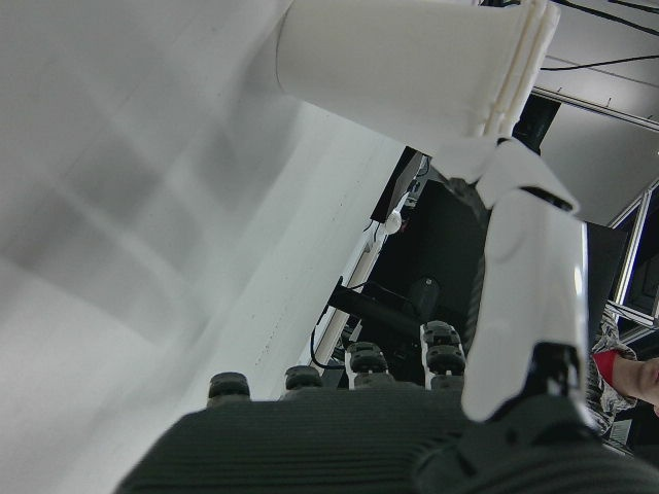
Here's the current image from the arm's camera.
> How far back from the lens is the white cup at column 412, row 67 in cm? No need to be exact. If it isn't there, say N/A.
21 centimeters from the camera.
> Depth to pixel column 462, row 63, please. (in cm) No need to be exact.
20 centimeters or so.
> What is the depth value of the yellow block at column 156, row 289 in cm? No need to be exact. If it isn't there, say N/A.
N/A
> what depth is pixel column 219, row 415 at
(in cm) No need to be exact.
Estimated at 10 centimeters.
